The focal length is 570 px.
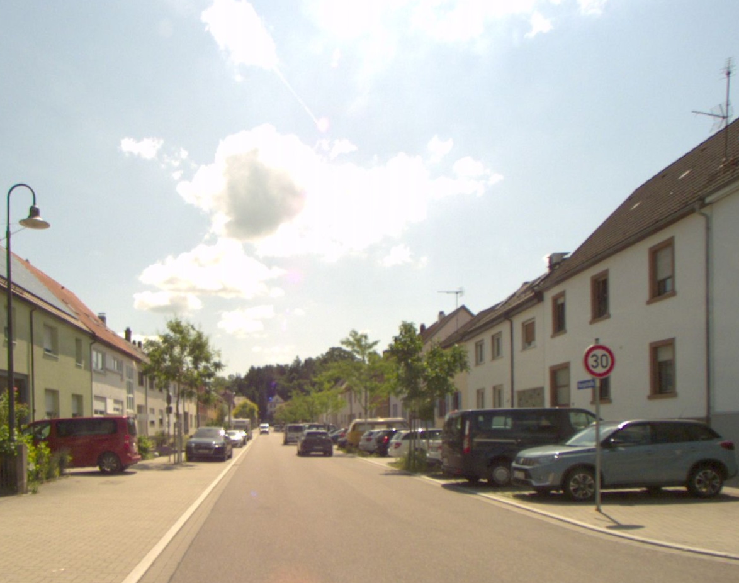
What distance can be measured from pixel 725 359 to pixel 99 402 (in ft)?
93.1

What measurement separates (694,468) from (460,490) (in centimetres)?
493

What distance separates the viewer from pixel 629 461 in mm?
11870

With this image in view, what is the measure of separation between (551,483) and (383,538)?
189 inches

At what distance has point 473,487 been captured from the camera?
1533 cm

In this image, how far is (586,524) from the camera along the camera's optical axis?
9818mm

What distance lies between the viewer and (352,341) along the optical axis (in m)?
36.5

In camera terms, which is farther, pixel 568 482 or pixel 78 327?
pixel 78 327

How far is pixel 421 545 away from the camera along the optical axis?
762cm

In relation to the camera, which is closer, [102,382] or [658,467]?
[658,467]

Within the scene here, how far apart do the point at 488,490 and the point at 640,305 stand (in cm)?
969

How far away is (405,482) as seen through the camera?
647 inches

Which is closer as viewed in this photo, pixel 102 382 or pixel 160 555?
pixel 160 555

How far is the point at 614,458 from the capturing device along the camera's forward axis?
1186cm

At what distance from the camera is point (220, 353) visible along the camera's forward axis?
23696 mm

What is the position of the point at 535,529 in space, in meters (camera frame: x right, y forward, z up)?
(2.69, 9.39, -3.91)

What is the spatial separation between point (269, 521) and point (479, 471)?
649 cm

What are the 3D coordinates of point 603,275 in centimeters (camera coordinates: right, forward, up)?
(829, 2377, 27)

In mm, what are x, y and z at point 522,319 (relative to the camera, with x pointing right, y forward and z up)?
(7150, 30410, -1690)

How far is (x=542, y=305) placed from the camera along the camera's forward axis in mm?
28369

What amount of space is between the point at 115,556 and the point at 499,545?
5.30m

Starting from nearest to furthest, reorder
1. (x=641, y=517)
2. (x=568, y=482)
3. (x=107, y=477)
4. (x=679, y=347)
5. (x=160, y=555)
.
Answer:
(x=160, y=555), (x=641, y=517), (x=568, y=482), (x=107, y=477), (x=679, y=347)

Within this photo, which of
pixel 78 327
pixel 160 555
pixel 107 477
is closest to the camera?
pixel 160 555
